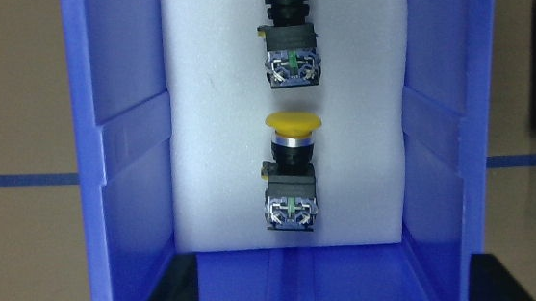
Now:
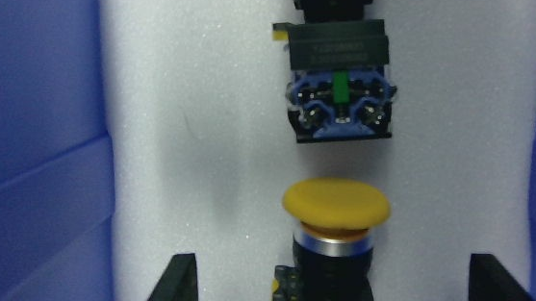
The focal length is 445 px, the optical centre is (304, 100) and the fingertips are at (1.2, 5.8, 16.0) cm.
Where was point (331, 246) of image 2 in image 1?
[290, 141]
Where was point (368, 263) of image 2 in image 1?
[311, 151]
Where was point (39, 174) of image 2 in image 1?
[131, 112]
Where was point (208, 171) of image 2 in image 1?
[224, 109]
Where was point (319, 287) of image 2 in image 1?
[285, 165]
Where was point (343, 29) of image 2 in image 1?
[292, 29]
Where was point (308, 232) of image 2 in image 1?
[278, 135]
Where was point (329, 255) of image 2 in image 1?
[289, 146]
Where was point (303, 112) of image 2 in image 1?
[274, 74]
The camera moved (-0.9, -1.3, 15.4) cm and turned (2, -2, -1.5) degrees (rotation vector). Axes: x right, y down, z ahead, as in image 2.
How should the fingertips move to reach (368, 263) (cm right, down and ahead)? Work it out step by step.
In image 1: (311, 151)
Lens distortion: small
Corrected for the turn = (311, 151) rotated by (-2, 2, 1.5) degrees = (325, 167)
Parallax in y = 167 - 263 = -96 px
Pixels from centre = 167 - 100 = 67 px
Depth = (focal length · move down - pixels from centre · move ahead) / parallax = (445 · (-1.3) - 67 · 15.4) / (-96) = (-578.5 - 1031.8) / (-96) = -1610.3 / (-96) = 16.8 cm
Right of the camera = (x - centre x) · depth / focal length = (368 - 304) · 16.8 / 445 = 2.4 cm
Down from the camera = (y - centre y) · depth / focal length = (263 - 100) · 16.8 / 445 = 6.2 cm
Offset = (right, down, depth) - fingertips = (2.4, 6.2, 16.8) - (1.2, 5.8, 16.0) = (1.2, 0.4, 0.8) cm
Between the fingers? maybe
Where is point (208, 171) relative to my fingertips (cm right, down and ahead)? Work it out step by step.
In image 1: (224, 109)
Lens distortion: small
Corrected for the turn = (224, 109) rotated by (-2, 2, 1.5) degrees = (239, 123)
Parallax in y = 123 - 171 = -48 px
Pixels from centre = 123 - 100 = 23 px
Depth = (focal length · move down - pixels from centre · move ahead) / parallax = (445 · (-1.3) - 23 · 15.4) / (-48) = (-578.5 - 354.2) / (-48) = -932.7 / (-48) = 19.4 cm
Right of the camera = (x - centre x) · depth / focal length = (208 - 304) · 19.4 / 445 = -4.2 cm
Down from the camera = (y - centre y) · depth / focal length = (171 - 100) · 19.4 / 445 = 3.1 cm
Offset = (right, down, depth) - fingertips = (-4.2, 3.1, 19.4) - (1.2, 5.8, 16.0) = (-5.4, -2.7, 3.4) cm
Between the fingers? no
